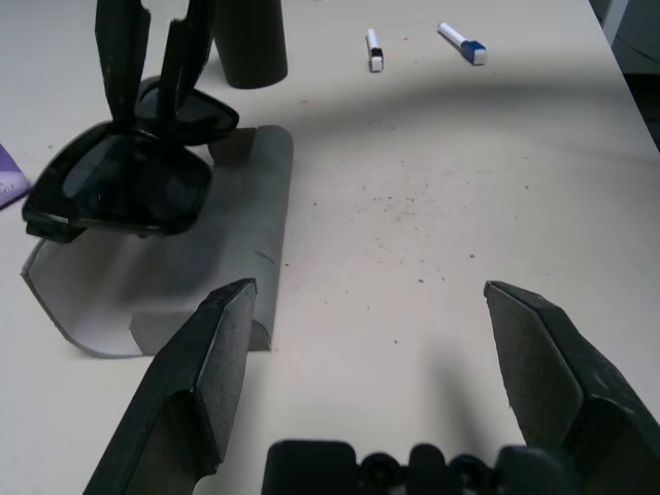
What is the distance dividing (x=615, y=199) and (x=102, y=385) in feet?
0.868

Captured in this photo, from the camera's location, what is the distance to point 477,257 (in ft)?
0.643

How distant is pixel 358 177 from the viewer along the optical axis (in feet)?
0.833

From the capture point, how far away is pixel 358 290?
18.8cm

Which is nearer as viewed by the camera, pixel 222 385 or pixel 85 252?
pixel 222 385

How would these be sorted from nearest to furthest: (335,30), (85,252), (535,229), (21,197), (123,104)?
1. (123,104)
2. (85,252)
3. (535,229)
4. (21,197)
5. (335,30)

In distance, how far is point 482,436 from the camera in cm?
13.6

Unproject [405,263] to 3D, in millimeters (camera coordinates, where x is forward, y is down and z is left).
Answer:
(197, 6, -36)

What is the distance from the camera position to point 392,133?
0.947 ft

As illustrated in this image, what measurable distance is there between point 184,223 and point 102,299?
7.4 cm

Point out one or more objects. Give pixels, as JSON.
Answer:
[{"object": "open grey glasses case", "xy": [164, 277]}]

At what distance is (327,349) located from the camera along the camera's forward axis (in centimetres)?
16.7

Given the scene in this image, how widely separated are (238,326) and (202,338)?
0.064ft

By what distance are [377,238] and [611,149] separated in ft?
0.536

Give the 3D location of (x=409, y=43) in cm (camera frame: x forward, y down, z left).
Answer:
(42.1, -21.6, -8.3)

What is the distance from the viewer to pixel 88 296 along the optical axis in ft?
0.578

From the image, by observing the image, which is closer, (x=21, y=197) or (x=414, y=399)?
(x=414, y=399)

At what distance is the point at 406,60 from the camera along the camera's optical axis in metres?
0.387
